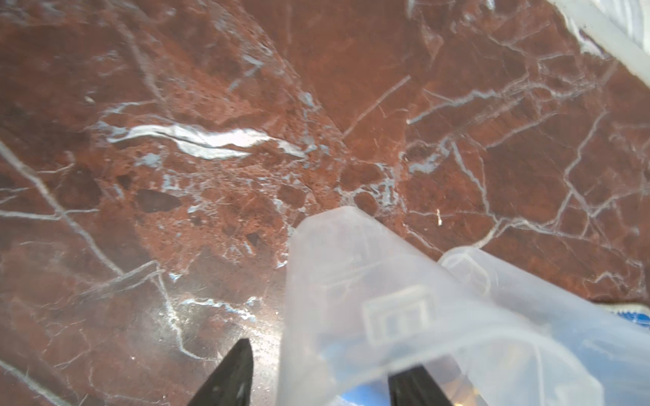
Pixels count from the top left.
**Question:** Distance from camera: which is greater, the surface at (243,8) or the surface at (407,104)?
**Answer:** The surface at (407,104).

**Question:** Out of the surface at (378,48) and the surface at (557,199), which is closer in?
**Answer:** The surface at (378,48).

**Question:** What's the 3D distance the surface at (557,199) to the surface at (244,370)? Round it. Write numbers in words.
**Answer:** Twenty-six centimetres.

**Question:** Is the surface at (220,177) more than 12 centimetres from where the picture was taken? Reply YES or NO.
**Answer:** YES.

